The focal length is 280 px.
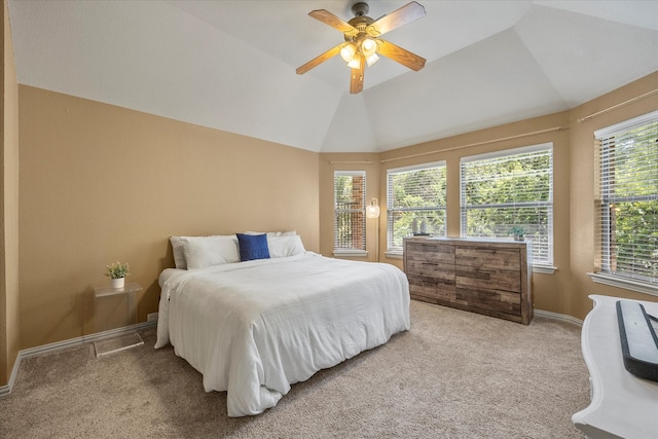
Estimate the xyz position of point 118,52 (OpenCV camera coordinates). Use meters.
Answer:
(-1.99, -1.57, 2.68)

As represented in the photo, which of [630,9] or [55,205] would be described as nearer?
[630,9]

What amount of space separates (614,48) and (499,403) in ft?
10.1

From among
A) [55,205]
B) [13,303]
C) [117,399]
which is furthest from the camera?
[55,205]

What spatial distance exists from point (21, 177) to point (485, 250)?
4.80 metres

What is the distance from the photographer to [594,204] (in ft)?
9.82

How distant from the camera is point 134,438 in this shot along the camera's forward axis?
5.13ft

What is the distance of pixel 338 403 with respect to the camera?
184cm

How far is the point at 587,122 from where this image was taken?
3078 mm

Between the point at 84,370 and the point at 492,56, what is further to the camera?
the point at 492,56

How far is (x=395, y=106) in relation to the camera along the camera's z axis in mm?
4230

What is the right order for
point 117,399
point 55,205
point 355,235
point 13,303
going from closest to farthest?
point 117,399 < point 13,303 < point 55,205 < point 355,235

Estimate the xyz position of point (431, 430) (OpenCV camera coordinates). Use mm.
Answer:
(579, 1193, 1604)

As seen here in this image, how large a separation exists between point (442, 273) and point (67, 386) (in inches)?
153

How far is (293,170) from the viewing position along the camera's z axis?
15.5ft

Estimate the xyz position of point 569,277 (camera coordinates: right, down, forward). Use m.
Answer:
(2.79, 0.67, 3.30)

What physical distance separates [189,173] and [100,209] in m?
1.00

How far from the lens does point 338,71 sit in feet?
11.9

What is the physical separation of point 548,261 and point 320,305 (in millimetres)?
3091

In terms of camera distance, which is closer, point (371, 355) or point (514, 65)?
point (371, 355)

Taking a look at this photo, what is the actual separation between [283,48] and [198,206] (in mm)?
2130

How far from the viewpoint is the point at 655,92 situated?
243cm

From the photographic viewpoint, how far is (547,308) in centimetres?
344
